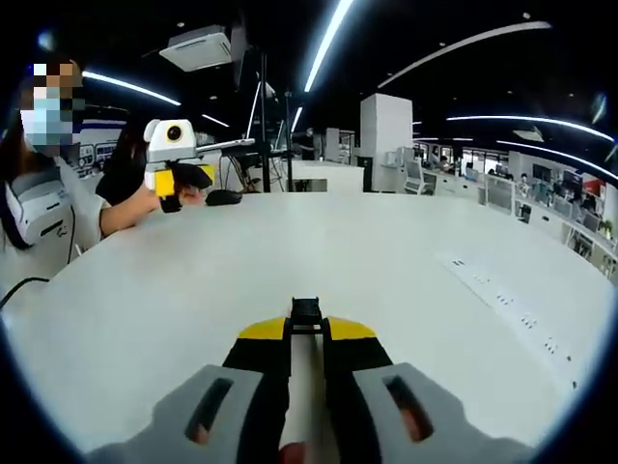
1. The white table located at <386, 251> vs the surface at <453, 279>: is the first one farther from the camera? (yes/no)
yes
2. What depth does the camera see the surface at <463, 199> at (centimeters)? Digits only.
66
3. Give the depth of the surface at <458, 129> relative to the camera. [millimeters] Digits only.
3774
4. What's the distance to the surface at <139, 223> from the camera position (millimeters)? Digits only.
353
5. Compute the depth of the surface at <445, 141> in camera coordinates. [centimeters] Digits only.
425
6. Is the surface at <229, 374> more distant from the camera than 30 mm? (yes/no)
yes
